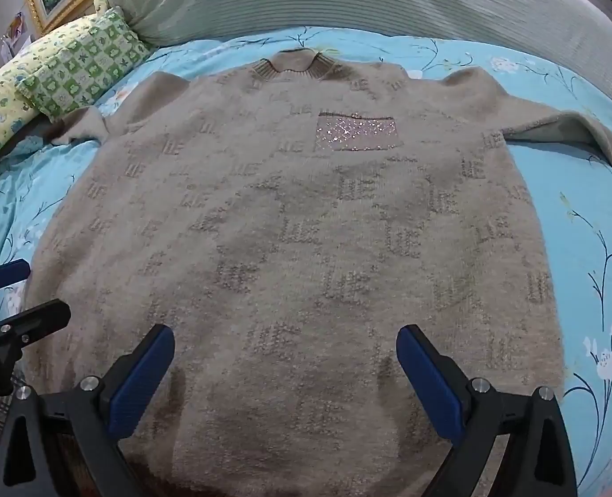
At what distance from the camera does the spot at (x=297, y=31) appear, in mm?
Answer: around 440 millimeters
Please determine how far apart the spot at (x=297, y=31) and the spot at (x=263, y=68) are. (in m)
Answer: around 0.250 meters
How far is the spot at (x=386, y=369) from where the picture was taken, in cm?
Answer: around 11.6 centimeters
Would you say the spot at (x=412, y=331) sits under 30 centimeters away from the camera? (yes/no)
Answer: yes
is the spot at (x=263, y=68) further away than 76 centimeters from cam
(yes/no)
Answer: no
